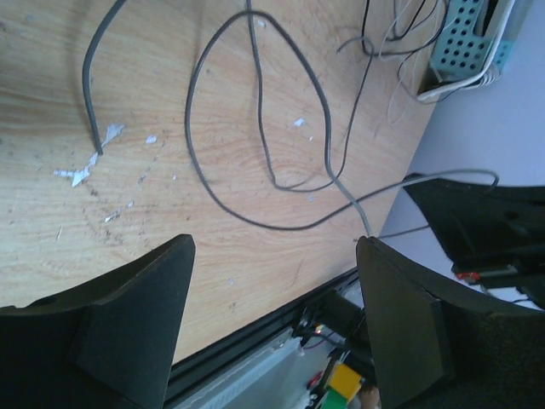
(1) Estimate the real-world distance between the point at 318,124 and the point at 336,169.
[A] 58 mm
[B] 103 mm
[C] 33 mm
Solution: [B] 103 mm
(2) please estimate depth for the point at 457,111
[A] 543 mm
[B] 386 mm
[C] 764 mm
Solution: [C] 764 mm
(3) i need the depth for the point at 125,341
[A] 28 mm
[B] 144 mm
[C] 48 mm
[D] 83 mm
Solution: [D] 83 mm
(4) Depth of the point at 138,395 from the viewer?
[A] 195 mm
[B] 91 mm
[C] 419 mm
[D] 42 mm
Solution: [B] 91 mm
